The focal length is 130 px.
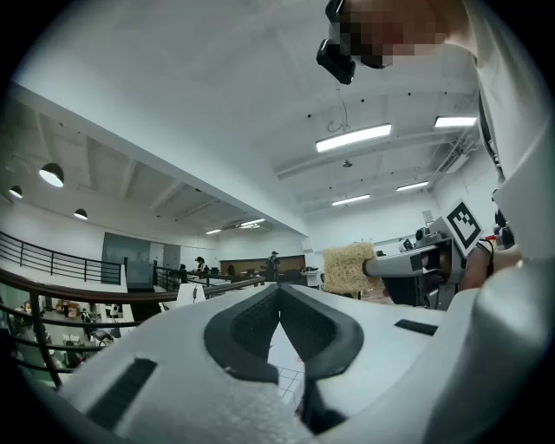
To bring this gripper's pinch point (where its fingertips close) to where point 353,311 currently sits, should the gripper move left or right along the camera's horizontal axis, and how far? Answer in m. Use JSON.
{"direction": "right", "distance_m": 0.029}

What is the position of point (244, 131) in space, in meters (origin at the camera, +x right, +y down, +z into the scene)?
(-0.624, -1.707, 2.201)

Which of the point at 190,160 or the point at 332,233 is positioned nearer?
the point at 190,160

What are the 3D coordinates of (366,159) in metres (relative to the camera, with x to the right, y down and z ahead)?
(2.334, -1.606, 2.881)

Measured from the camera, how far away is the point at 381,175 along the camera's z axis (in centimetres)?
350.9

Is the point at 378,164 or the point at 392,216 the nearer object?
the point at 378,164

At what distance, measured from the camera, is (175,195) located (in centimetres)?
359.2

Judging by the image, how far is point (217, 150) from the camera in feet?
5.091

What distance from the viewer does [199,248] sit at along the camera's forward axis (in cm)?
551.0

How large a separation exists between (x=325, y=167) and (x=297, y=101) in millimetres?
1839

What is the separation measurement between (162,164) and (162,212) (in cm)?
513.7

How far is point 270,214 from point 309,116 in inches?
79.63

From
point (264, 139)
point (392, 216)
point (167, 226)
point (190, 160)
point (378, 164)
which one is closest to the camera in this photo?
point (190, 160)

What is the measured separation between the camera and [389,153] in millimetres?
2602

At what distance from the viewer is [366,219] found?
443.0 cm

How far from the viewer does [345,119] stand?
1.963m

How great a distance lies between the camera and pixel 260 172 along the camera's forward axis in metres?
2.598

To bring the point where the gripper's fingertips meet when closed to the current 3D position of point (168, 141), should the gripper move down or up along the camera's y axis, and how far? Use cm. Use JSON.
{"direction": "up", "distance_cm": 81.7}

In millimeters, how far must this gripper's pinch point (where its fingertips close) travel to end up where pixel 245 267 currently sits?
5715

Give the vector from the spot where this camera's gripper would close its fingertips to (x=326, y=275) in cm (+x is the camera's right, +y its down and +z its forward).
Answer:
(6.2, 2.5, 6.2)

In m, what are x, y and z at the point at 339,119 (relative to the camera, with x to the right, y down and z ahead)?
(1.182, -1.929, 2.002)

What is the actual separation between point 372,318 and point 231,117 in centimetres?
272.1

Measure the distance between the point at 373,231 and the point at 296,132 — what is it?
4.356m

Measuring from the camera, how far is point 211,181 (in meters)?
1.413

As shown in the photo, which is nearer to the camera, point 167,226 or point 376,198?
point 376,198

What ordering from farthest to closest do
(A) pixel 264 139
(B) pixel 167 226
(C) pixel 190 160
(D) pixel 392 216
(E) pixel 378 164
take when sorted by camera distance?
(B) pixel 167 226 → (D) pixel 392 216 → (E) pixel 378 164 → (A) pixel 264 139 → (C) pixel 190 160

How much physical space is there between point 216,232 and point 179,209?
200.7 cm
